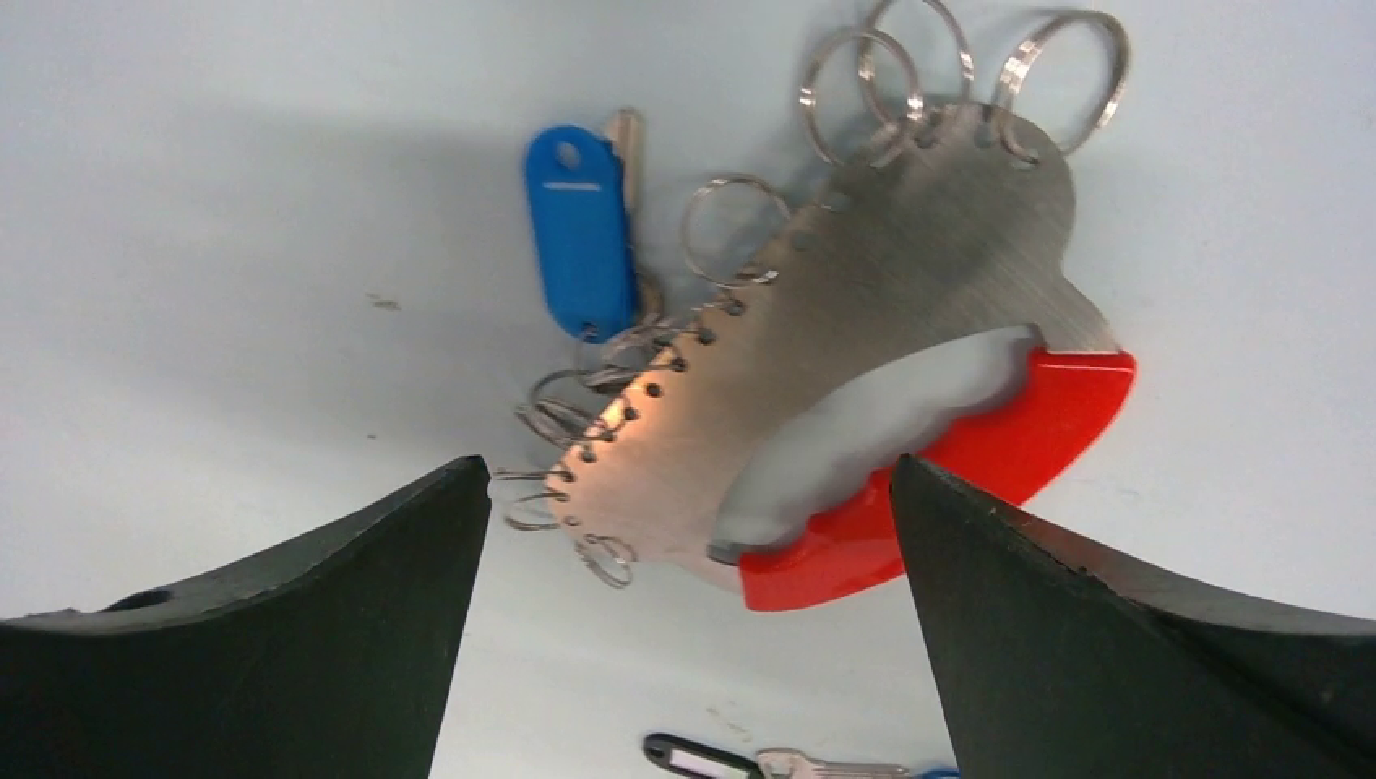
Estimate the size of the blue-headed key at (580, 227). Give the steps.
Physical size: about 4.8 cm
Edge pixels: (568, 126), (595, 343)
Size in the image = sqrt((595 - 568)^2 + (343 - 126)^2) = 219 px
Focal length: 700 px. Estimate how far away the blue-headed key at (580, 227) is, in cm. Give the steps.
Distance = focal length * physical size / size in the image = 700 * 4.8 / 219 = 15.3 cm
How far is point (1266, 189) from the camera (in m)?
0.118
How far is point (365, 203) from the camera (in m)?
0.164
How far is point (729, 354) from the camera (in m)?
0.155
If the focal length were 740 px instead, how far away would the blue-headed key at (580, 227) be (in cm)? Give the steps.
Distance = focal length * physical size / size in the image = 740 * 4.8 / 219 = 16.2 cm
